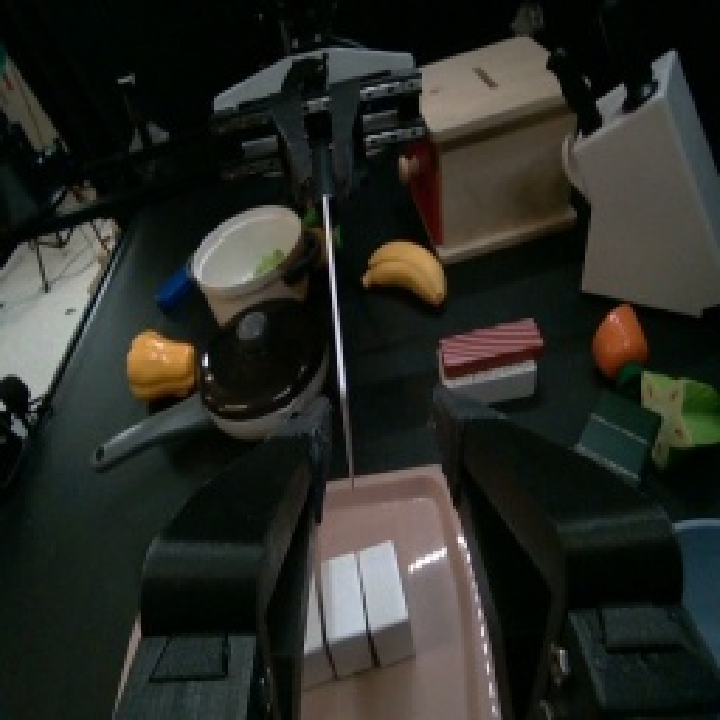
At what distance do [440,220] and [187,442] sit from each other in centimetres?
29.3

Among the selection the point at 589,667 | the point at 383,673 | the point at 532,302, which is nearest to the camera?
the point at 589,667

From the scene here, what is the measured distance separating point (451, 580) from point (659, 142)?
0.27 metres

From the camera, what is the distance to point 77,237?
2511 mm

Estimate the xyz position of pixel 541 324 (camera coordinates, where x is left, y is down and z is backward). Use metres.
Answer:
(-0.159, -0.022, -0.392)

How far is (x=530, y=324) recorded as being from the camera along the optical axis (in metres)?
0.35

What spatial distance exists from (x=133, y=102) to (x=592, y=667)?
3.131 feet

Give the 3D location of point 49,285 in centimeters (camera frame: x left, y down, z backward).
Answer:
(159.0, -27.3, -221.9)

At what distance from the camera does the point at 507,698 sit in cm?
10.2

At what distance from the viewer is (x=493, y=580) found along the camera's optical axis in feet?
0.35

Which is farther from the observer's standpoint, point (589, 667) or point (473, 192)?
point (473, 192)

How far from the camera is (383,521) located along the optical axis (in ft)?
0.99

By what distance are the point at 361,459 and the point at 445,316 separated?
5.69 inches

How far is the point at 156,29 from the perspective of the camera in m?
0.77

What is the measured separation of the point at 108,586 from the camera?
31.5cm

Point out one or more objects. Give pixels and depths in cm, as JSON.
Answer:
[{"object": "pink board", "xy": [434, 597], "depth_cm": 26.6}]

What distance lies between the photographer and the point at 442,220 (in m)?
0.45

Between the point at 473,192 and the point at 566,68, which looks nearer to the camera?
the point at 566,68
